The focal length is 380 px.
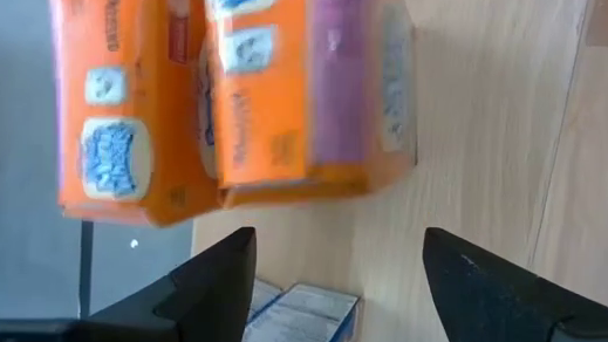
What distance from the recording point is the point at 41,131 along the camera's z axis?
1.803m

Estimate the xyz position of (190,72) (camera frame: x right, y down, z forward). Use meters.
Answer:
(-0.029, -0.025, 0.099)

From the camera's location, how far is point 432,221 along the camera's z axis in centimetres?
19.1

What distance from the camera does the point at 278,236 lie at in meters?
0.223

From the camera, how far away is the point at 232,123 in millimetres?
87

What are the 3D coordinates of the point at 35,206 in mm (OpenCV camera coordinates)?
(-1313, 175, 1859)

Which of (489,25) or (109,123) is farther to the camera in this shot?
(489,25)

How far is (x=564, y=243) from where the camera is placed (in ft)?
0.969

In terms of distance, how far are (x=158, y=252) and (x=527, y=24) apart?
1.633 m

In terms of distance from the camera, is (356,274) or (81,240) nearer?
(356,274)

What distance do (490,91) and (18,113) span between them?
225.0cm

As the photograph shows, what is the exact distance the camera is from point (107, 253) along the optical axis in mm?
1699

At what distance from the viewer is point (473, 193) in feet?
0.599

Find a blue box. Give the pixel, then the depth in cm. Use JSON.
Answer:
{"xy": [289, 335], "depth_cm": 16.4}

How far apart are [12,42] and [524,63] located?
7.566 ft

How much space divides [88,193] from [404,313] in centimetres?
16.3

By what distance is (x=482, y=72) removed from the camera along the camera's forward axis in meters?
0.178

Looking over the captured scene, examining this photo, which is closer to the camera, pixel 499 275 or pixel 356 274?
pixel 499 275
